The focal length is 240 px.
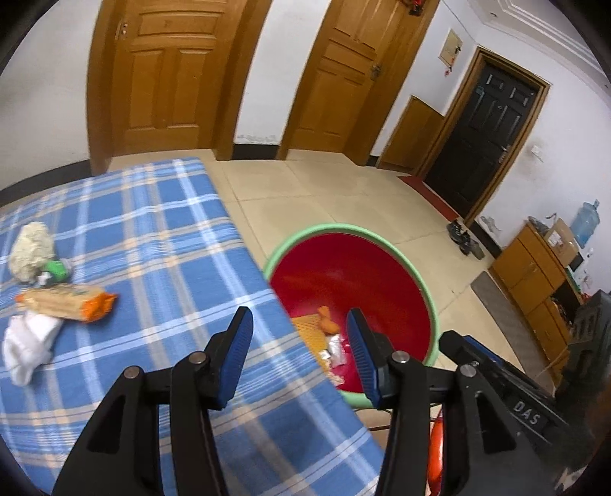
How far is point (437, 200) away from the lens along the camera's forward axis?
90.07 inches

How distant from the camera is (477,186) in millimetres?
2025

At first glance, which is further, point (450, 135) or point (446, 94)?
point (450, 135)

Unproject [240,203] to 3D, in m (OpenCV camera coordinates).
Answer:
(-0.333, -0.263, 1.201)

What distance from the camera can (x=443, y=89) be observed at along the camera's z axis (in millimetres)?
1744

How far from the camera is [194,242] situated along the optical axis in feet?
0.73

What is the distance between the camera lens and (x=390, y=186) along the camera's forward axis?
6.716 ft

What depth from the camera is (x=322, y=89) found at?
5.129 feet

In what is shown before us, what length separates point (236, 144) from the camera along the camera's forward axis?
1.42 meters

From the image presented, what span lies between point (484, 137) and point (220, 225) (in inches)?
115.37

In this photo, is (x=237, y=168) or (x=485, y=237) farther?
(x=485, y=237)

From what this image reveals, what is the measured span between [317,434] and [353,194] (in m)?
1.67

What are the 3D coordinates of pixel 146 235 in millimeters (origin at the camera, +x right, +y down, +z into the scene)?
(-165, -18, 208)

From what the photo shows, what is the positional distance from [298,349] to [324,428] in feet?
0.23

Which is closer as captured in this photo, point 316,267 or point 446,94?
point 316,267

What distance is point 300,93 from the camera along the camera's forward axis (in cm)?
132.6

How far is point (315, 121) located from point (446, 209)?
1663 millimetres
